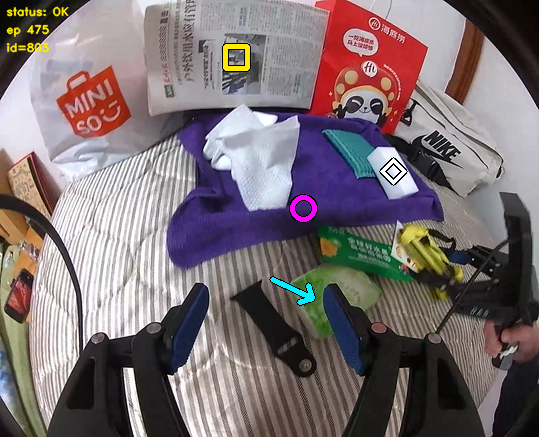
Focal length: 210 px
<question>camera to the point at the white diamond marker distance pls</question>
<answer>Estimated at 24.2 cm.</answer>
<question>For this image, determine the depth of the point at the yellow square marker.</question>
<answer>The point at the yellow square marker sits about 21.7 cm away.</answer>
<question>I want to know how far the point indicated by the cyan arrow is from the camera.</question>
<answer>Estimated at 14.9 cm.</answer>
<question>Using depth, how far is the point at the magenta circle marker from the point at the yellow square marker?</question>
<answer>It's about 24.7 cm.</answer>
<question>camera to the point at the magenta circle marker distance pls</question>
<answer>Roughly 18.5 cm.</answer>
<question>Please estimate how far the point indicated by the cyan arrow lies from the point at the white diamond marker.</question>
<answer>Around 21.8 cm, point to point.</answer>
